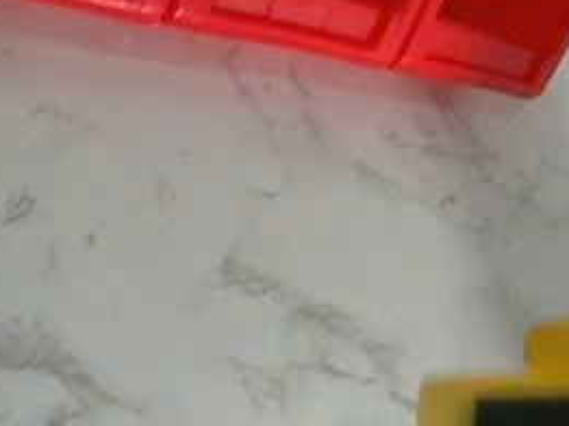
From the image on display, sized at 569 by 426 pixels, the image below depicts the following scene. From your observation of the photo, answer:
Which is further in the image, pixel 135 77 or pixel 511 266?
pixel 511 266

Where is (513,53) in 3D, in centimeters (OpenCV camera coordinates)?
(11.8, -8.2, 43.5)

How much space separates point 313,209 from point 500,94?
0.182 metres

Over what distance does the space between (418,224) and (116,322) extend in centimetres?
17.2

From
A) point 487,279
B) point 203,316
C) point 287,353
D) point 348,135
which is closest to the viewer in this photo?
point 203,316

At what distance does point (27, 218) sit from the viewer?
0.280m

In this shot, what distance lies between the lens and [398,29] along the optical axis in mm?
371

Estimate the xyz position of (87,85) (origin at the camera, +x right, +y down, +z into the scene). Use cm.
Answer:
(-7.2, -4.6, 31.1)

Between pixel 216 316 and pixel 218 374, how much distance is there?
22 millimetres

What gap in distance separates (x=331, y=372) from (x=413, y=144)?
13.6cm

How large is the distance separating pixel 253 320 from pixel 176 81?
9.9cm

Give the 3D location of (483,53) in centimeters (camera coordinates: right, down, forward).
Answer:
(9.9, -7.9, 42.2)

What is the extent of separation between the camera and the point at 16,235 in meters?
0.276

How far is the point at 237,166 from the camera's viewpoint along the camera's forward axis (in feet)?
1.135

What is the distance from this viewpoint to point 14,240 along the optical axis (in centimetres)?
27.5

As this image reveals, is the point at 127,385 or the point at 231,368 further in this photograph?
the point at 231,368

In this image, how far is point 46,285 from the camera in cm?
27.8

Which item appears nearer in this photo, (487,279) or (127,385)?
(127,385)

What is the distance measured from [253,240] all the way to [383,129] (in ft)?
0.357

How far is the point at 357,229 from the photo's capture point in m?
0.380

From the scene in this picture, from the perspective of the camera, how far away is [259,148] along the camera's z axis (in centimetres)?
35.7

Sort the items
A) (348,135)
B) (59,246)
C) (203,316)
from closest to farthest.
(59,246), (203,316), (348,135)

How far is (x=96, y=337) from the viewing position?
283 mm
